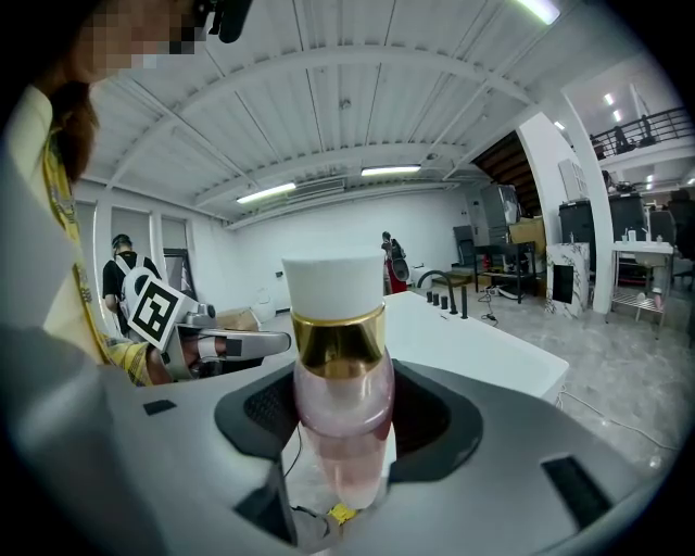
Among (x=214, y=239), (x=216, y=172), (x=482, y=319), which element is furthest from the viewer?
(x=214, y=239)

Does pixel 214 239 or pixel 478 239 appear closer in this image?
pixel 214 239

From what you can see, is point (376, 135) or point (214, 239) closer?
point (376, 135)

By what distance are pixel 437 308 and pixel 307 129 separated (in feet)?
8.524

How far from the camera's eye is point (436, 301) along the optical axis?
1.093 m

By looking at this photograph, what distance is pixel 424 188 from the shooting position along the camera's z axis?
3627mm

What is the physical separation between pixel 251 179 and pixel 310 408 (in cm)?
314.7

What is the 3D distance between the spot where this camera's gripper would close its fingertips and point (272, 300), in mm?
4214

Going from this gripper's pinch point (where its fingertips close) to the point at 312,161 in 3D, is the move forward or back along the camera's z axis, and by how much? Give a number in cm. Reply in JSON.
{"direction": "forward", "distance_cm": 219.6}

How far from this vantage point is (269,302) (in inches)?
147.24

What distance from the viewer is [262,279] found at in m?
4.027

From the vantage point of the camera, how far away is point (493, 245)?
2015 millimetres

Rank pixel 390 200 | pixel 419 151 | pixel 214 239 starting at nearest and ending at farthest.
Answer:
pixel 419 151, pixel 214 239, pixel 390 200

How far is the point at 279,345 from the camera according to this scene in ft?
0.619

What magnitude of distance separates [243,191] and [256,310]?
2.630m

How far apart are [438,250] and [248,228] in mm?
5167

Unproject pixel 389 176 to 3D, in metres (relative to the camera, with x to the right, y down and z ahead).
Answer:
(0.989, -2.500, 3.554)

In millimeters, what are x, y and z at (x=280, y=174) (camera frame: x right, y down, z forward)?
(-1140, -1759, 2363)

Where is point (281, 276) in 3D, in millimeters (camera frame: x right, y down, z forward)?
(-1722, -67, 4046)

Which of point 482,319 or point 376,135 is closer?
point 482,319

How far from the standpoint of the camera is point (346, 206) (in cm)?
398.3

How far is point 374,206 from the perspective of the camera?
399.1 centimetres

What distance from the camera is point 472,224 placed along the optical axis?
4.036 metres

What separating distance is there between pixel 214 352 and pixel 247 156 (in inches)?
115.24

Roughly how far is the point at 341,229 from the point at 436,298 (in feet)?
10.959

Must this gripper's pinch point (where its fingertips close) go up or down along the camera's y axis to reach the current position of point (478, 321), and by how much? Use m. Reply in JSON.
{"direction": "down", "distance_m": 0.174}

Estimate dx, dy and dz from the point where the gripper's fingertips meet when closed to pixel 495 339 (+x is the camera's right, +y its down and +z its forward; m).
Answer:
(0.662, 0.217, 0.454)
